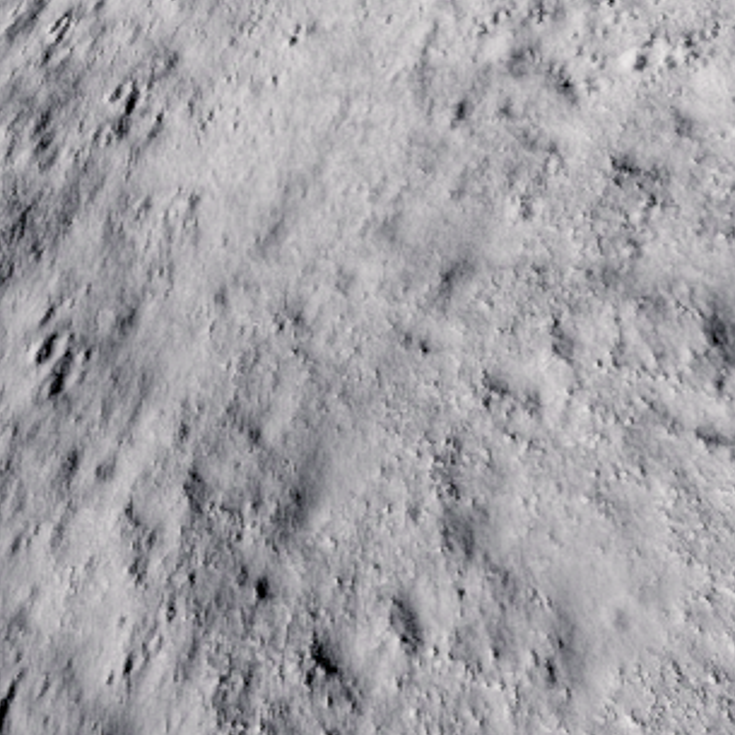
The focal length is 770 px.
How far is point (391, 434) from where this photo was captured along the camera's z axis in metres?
10.9

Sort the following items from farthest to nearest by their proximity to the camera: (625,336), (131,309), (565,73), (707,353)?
(131,309) > (565,73) > (625,336) > (707,353)

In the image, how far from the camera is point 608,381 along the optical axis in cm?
995

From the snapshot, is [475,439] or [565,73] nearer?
[475,439]

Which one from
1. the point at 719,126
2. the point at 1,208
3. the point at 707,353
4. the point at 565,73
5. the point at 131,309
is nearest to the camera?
the point at 707,353

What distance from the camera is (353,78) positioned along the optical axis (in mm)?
16266

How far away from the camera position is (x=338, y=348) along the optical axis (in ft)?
40.4

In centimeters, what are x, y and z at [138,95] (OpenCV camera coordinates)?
(-616, -734, 1999)

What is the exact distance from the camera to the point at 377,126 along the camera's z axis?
15.0 m

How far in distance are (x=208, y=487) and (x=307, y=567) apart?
229 cm

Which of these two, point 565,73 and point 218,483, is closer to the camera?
point 218,483

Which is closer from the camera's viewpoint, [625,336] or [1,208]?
[625,336]

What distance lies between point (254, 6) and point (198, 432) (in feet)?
43.3

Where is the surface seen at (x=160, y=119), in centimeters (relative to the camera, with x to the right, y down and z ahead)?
(-522, -627, 1878)

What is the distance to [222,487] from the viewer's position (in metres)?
11.5

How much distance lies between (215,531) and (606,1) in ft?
38.2

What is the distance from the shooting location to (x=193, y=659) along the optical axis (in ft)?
33.0

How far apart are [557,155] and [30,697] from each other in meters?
11.3

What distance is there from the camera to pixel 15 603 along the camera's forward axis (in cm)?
1185

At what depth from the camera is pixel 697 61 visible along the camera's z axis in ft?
40.2

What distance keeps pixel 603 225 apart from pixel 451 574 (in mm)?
5580

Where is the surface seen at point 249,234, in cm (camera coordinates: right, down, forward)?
(-233, -263, 1482)

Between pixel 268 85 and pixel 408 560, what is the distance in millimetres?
12253
